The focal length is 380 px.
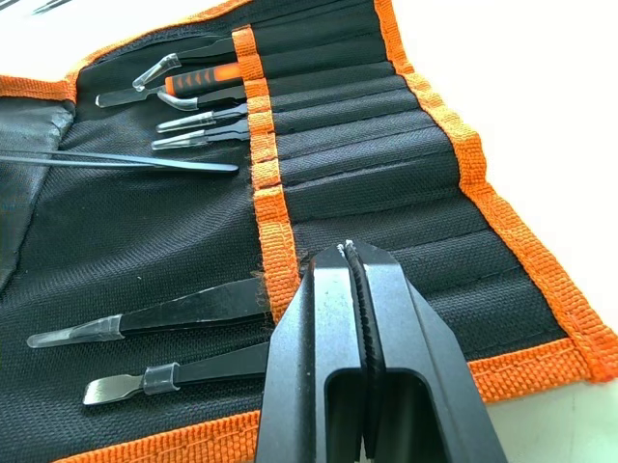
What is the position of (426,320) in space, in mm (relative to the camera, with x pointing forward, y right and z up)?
(67, 21, -16)

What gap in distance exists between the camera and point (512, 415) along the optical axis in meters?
0.083

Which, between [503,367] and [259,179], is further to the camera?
[259,179]

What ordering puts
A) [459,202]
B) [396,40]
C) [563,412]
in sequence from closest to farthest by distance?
[563,412]
[459,202]
[396,40]

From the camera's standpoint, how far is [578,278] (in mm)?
95

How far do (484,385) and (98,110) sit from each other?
0.200 m

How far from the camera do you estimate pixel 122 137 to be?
16.3cm

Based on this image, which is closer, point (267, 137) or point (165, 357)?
point (165, 357)

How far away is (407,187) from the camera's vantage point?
4.71 inches

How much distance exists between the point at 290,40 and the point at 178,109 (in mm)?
62

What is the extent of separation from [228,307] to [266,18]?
6.00 inches

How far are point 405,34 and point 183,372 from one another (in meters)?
0.165

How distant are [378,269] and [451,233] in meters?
0.045

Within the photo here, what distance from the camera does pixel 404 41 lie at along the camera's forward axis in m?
0.169

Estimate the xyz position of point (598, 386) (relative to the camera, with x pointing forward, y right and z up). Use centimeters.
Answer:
(8.4, 6.5, -3.6)

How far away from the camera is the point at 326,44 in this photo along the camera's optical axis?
0.175 metres

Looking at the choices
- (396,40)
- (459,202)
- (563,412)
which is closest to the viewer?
(563,412)

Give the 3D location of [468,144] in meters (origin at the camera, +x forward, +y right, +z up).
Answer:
(0.118, 0.050, 0.027)

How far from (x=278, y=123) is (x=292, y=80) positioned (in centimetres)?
2.9

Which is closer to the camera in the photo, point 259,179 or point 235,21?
point 259,179

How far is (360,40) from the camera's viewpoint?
17.4 centimetres

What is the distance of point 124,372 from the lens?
0.101 meters

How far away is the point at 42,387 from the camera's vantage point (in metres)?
0.101
